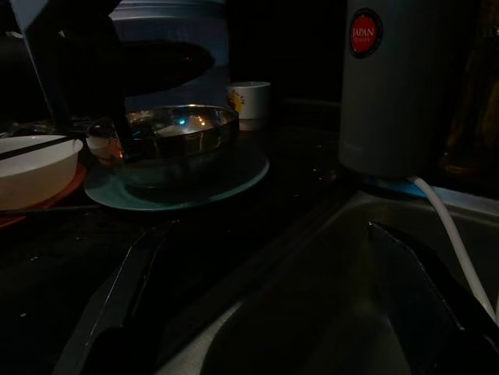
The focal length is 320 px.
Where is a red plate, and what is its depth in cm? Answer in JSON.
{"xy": [80, 180], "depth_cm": 36.7}
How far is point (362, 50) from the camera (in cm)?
33.8
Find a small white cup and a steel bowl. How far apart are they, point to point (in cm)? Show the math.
Small white cup: pixel (248, 98), depth ≈ 57.0 cm
Steel bowl: pixel (181, 141), depth ≈ 30.6 cm
Gap in the image plane ≈ 13.1 cm
Depth gap = 57.0 − 30.6 = 26.4 cm
Total distance = √(gap in the image plane² + depth gap²) = √(13.1² + 26.4²) = 29.5 cm
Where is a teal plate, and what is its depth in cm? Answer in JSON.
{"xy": [246, 168], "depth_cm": 38.3}
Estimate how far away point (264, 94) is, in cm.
57.7
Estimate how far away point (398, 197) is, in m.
0.396
